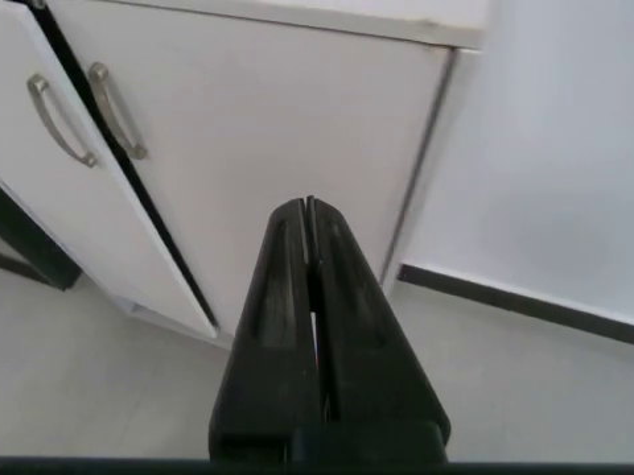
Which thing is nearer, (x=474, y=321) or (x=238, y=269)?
(x=238, y=269)

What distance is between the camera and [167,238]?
2.016ft

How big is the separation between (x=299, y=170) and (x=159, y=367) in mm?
832

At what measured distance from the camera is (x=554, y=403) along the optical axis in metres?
0.984

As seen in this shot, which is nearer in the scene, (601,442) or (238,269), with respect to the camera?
(238,269)

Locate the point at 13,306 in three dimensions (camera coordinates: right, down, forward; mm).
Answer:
(-834, 192, 1107)

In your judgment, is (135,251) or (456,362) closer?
(135,251)

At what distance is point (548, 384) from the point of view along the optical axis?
1.005m

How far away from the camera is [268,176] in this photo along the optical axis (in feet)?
1.342

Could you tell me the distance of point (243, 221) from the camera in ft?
1.633

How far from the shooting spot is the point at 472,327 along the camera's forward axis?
3.542 ft

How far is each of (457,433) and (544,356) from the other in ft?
0.921

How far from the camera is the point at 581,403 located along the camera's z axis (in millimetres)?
981

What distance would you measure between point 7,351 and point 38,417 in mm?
211

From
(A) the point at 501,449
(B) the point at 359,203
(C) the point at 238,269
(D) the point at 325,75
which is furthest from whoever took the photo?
(A) the point at 501,449

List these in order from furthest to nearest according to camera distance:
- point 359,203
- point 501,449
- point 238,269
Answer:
1. point 501,449
2. point 238,269
3. point 359,203

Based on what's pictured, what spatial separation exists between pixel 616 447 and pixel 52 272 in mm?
1323

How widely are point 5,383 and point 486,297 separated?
121.7 cm

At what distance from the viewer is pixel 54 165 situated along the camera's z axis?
495mm

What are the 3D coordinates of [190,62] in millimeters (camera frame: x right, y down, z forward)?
(-95, -132, 315)

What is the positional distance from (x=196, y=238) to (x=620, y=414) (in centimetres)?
96.2

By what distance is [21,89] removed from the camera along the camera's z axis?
0.386 m

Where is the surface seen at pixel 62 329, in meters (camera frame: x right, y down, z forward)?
(-0.672, 0.243, 1.077)
